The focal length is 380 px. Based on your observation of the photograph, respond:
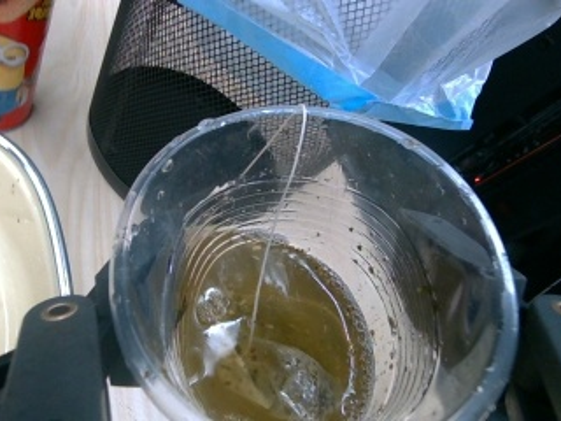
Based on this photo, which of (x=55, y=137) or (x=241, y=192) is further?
(x=55, y=137)

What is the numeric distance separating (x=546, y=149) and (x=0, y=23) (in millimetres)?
1999

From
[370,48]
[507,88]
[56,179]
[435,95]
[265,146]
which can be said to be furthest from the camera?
[507,88]

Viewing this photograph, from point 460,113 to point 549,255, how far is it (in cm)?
190.0

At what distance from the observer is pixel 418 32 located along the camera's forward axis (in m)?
0.165

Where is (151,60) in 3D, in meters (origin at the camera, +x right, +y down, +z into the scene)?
(-0.077, -0.090, 0.223)

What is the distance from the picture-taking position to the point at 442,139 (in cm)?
156.5

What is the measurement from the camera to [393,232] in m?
0.100

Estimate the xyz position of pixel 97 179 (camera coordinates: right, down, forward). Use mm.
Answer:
(-143, -24, 289)

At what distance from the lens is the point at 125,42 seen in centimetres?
23.5

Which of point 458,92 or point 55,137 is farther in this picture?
point 55,137

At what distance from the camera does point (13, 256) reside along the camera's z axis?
128mm

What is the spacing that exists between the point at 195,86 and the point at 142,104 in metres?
0.047

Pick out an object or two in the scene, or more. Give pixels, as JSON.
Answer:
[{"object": "black mesh bin", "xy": [184, 79]}]

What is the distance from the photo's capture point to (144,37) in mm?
220

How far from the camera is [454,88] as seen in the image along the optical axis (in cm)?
21.8

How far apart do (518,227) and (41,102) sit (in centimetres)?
160.8

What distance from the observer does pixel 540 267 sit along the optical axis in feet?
5.851
